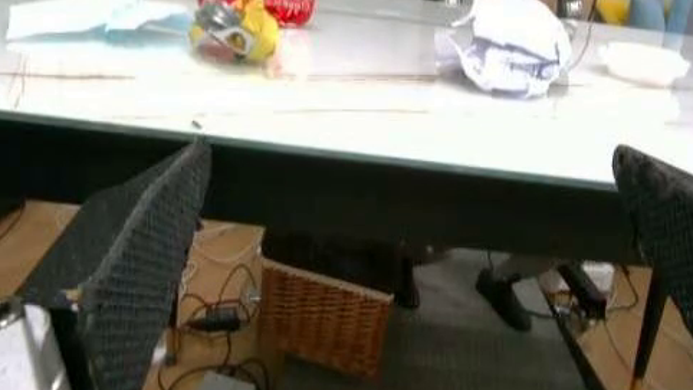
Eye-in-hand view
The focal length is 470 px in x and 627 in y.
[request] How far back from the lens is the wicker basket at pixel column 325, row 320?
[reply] Roughly 105.9 centimetres from the viewpoint.
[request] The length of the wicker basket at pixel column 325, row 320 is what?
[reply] My estimate is 28.5 centimetres.
